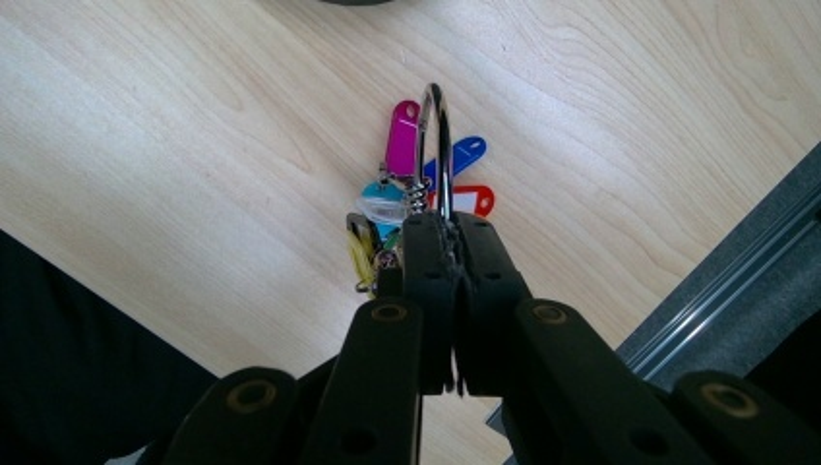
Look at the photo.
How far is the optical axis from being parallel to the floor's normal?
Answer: 14°
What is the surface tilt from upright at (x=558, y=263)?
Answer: 90°
